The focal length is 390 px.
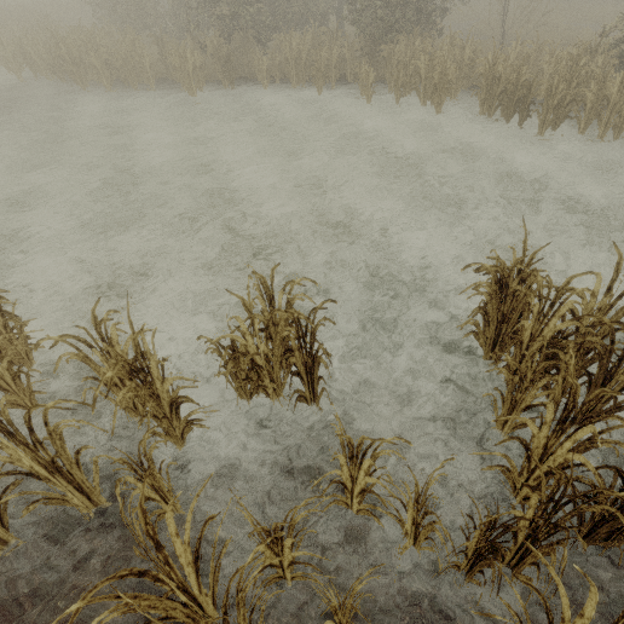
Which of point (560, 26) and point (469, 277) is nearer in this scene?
point (469, 277)

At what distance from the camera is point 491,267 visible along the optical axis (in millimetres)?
4183

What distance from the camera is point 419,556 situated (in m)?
3.53

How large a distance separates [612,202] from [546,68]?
7600mm

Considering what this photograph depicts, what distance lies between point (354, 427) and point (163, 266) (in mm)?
4957

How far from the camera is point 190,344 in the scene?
595 centimetres

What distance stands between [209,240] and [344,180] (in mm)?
3837

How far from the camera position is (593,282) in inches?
246

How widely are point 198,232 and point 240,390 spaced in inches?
195

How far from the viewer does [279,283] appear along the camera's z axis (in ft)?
22.6

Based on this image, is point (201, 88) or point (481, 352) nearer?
point (481, 352)

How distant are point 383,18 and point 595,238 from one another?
13582 mm

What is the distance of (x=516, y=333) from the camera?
4.43m

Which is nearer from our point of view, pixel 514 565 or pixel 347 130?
pixel 514 565

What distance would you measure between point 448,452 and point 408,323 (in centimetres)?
215

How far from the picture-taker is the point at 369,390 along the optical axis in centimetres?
502

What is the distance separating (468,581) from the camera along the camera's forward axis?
3239 millimetres

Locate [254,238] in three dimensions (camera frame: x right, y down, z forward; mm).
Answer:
(-1155, -1495, 8071)

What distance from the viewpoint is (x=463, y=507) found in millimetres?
3831

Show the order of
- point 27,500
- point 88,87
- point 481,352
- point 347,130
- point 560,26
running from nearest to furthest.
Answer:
point 27,500
point 481,352
point 347,130
point 88,87
point 560,26

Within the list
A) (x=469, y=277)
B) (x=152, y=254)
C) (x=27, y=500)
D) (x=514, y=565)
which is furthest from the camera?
(x=152, y=254)

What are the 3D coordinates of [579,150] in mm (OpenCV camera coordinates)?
(7286, -4373, 10155)
